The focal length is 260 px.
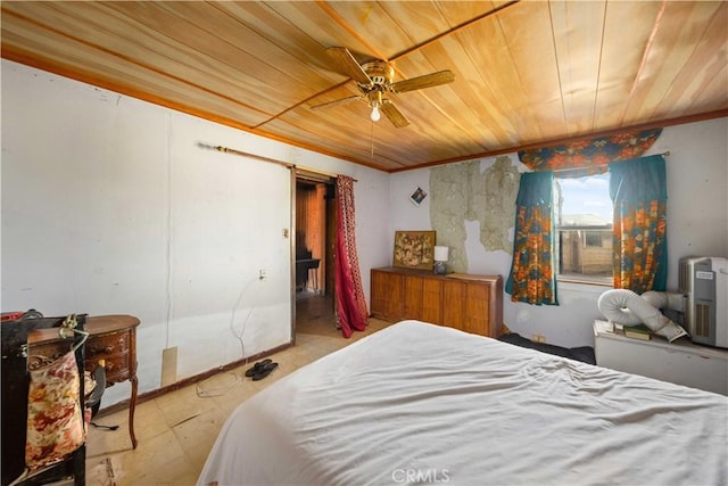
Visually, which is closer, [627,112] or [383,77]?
[383,77]

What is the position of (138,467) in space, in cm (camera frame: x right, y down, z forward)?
(-129, 128, 149)

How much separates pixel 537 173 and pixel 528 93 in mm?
1451

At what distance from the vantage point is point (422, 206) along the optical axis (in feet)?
13.7

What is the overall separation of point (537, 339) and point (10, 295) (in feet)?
15.2

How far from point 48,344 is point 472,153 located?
4.03m

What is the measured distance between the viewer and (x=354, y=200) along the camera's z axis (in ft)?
12.6

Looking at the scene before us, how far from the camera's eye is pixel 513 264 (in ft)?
10.8

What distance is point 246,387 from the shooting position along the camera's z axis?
229 centimetres

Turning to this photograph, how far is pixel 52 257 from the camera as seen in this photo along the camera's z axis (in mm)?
1740

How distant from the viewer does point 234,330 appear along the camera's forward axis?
2.65 m

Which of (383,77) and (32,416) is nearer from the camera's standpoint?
(32,416)

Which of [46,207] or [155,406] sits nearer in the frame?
[46,207]

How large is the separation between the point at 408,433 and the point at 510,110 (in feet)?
8.27

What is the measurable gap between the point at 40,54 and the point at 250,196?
60.5 inches

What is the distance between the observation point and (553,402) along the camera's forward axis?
1047 millimetres

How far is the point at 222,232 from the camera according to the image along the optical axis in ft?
8.33

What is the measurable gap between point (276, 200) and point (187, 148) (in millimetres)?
944

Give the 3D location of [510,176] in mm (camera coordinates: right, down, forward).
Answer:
(1878, -848, 3363)

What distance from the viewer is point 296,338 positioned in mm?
3311

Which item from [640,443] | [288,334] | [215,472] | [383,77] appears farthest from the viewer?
[288,334]

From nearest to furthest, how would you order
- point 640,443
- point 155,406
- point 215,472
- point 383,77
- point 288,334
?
point 640,443 → point 215,472 → point 383,77 → point 155,406 → point 288,334

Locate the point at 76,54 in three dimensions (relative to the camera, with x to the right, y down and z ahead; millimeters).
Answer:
(-1735, -1141, 1581)
